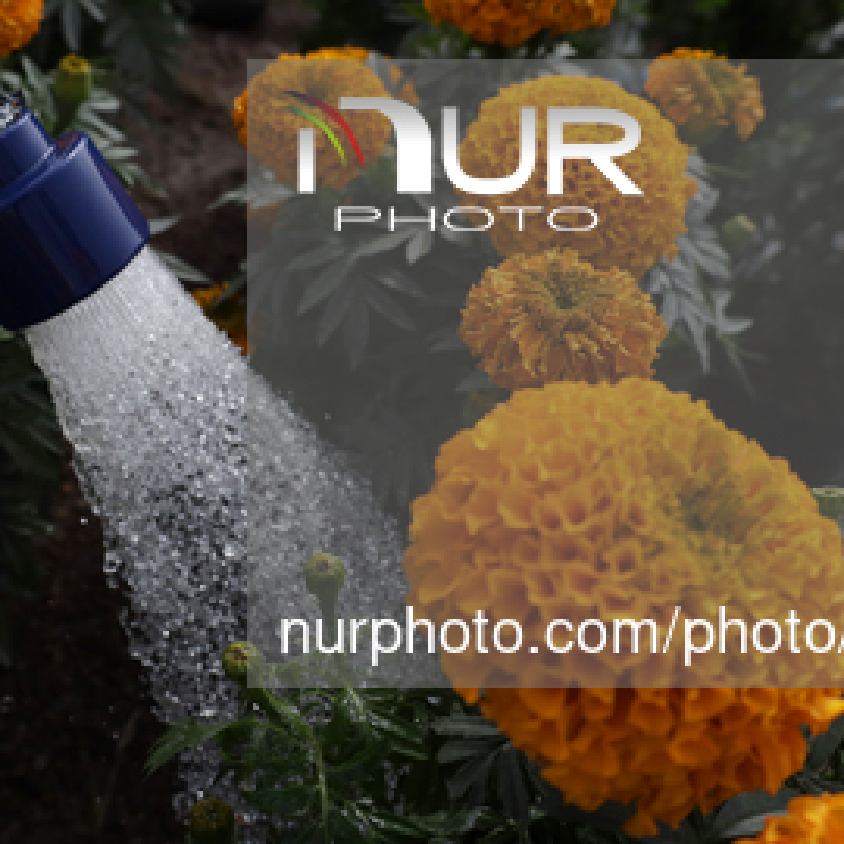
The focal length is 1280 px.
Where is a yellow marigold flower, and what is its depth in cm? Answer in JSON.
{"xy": [636, 557], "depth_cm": 24.8}
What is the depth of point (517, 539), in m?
0.254
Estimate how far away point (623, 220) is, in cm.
38.3
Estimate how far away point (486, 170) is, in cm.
39.7
